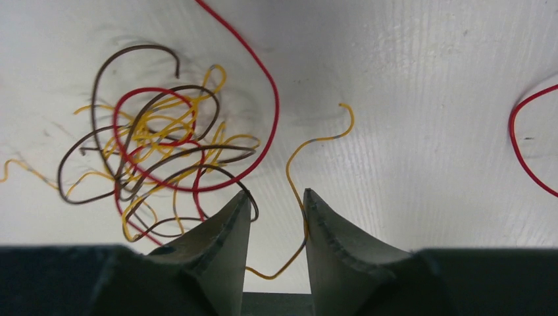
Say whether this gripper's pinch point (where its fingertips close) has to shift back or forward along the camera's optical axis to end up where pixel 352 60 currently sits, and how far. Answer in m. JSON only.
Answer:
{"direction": "back", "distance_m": 0.019}

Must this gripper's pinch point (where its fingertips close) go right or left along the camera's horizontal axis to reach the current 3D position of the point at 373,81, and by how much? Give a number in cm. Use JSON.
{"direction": "right", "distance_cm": 4.7}

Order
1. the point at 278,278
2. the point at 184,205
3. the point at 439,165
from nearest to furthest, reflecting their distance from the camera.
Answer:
1. the point at 439,165
2. the point at 184,205
3. the point at 278,278

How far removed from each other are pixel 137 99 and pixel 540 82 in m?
0.203

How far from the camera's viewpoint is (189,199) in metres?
0.220

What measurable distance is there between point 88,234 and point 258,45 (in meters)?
0.270

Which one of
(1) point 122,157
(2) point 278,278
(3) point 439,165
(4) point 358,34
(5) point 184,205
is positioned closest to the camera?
(4) point 358,34

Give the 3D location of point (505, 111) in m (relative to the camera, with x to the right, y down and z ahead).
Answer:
(0.110, -0.022, 0.135)

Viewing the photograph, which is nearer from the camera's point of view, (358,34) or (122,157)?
(358,34)

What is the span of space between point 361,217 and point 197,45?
15.4 cm

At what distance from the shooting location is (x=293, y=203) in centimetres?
20.4

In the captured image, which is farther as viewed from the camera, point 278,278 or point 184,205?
point 278,278

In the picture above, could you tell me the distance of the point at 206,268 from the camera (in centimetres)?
6.2

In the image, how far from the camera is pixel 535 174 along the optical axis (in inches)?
6.10

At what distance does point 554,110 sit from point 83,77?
0.244 m

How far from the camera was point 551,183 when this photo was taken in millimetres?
157

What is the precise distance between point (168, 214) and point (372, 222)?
0.166 metres

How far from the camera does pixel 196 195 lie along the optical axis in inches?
8.45

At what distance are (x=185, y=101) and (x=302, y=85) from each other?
0.065 metres

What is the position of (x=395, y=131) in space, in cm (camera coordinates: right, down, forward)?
(6.3, -1.4, 15.2)

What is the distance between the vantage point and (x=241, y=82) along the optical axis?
14.7 centimetres

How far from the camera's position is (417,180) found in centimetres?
17.1

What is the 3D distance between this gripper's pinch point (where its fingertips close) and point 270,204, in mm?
62

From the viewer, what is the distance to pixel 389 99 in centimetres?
14.1

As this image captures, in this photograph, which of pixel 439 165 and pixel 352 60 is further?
pixel 439 165

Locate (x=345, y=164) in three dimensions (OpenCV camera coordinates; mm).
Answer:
(40, 4, 172)

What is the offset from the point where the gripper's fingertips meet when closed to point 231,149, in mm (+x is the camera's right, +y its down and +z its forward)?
(-29, -23, 30)
